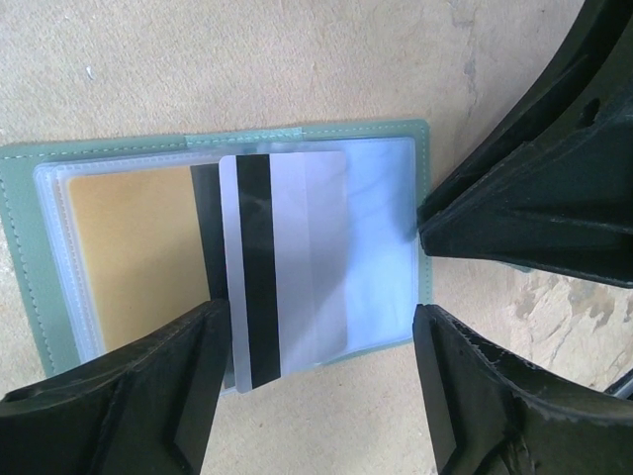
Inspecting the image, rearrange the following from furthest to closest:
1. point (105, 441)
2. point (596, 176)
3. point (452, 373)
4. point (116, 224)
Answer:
point (116, 224) > point (596, 176) > point (452, 373) > point (105, 441)

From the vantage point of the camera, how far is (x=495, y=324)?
8.95 inches

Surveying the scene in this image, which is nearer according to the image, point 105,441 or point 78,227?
point 105,441

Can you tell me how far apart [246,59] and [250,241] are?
67 mm

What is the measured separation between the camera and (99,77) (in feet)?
0.47

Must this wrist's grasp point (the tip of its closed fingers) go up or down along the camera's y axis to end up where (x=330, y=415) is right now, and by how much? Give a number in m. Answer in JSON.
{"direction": "down", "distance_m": 0.060}

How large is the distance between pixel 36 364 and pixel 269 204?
3.97 inches

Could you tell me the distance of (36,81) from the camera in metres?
0.14

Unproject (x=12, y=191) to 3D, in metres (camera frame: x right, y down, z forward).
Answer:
(-0.098, -0.015, 0.144)

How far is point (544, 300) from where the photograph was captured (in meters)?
0.24

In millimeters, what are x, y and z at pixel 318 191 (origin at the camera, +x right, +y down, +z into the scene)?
(1, -18, 171)

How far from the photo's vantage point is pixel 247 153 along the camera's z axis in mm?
164

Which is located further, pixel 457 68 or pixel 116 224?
pixel 457 68

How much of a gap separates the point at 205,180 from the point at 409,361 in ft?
0.44

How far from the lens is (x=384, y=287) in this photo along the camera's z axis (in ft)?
0.65

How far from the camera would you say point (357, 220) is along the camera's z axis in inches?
7.22

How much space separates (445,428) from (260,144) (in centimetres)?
11.6

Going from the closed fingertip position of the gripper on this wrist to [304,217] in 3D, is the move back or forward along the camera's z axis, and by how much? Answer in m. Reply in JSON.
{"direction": "forward", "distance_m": 0.022}

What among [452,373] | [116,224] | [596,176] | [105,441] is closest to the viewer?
[105,441]

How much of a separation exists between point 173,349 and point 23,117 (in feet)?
0.32

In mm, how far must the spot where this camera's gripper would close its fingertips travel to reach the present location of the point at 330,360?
58

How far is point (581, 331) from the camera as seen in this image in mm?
253

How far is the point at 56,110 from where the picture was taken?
5.62 inches

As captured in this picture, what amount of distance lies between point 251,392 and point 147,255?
7.5cm

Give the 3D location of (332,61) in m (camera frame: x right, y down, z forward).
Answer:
(0.007, -0.069, 0.168)

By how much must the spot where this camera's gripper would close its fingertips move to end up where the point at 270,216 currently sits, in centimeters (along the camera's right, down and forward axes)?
(-2.0, -3.3, 1.7)

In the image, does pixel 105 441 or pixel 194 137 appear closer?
pixel 105 441
